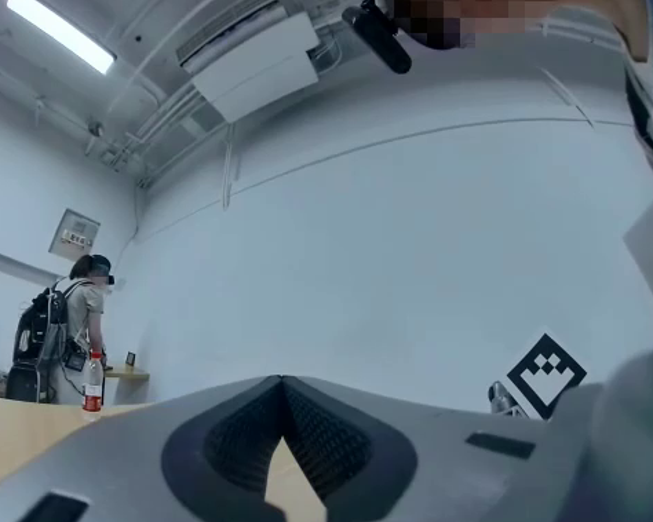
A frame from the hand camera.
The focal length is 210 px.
Prompt: Tell me the distance from the viewpoint to pixel (288, 157).
Response: 1.5 metres.

Prompt: camera-to-pixel (222, 95) minus camera-to-pixel (365, 285)?
Response: 0.4 metres.

Prompt: Let me check the distance from pixel (334, 207) to pixel (365, 285).
Response: 0.5 metres.

Prompt: Can you tell how far pixel (119, 138) is from the camera?
Response: 1.5 metres.

